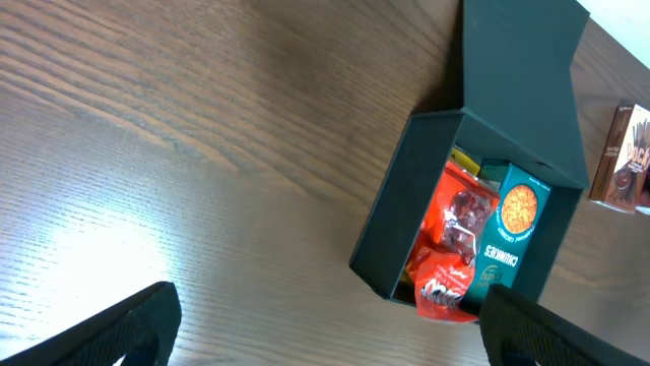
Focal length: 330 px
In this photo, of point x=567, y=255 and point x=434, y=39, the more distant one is point x=567, y=255.
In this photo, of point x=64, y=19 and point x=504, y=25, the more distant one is point x=504, y=25.
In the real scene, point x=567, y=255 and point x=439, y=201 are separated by 32.3cm, point to point.
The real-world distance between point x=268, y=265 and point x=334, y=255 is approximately 7.2cm.
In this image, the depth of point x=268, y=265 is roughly 33.4cm.
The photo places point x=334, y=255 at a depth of 35.8cm.
